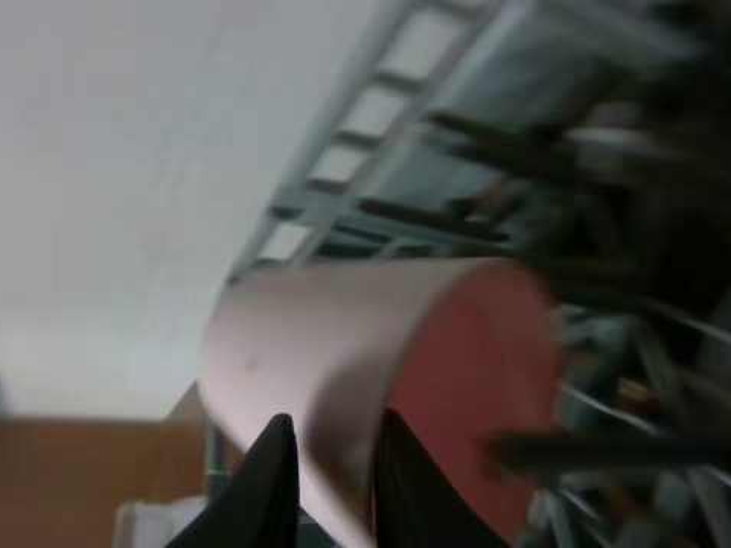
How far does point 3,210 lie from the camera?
0.431 metres

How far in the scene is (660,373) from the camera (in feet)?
0.537

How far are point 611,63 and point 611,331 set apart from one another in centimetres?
10.3

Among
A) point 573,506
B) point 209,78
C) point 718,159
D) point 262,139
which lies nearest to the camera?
point 718,159

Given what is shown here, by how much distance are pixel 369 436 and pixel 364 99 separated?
0.565 feet

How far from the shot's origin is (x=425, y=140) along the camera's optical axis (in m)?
0.242

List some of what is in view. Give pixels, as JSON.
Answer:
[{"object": "pink cup", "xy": [375, 366]}]

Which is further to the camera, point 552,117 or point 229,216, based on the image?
point 229,216

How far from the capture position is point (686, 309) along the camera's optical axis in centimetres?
16.0

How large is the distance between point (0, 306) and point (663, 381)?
28.18 inches

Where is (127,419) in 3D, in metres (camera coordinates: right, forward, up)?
(-0.599, 1.194, -0.366)

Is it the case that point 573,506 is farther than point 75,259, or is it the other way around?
point 75,259

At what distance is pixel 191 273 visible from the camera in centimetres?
55.4

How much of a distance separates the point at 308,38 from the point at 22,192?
11.63 inches

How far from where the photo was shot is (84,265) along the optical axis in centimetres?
52.3

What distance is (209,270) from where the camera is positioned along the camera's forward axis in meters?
0.554

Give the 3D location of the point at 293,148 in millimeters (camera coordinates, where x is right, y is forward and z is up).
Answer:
(-59, 397, 102)

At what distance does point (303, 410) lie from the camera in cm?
9.8
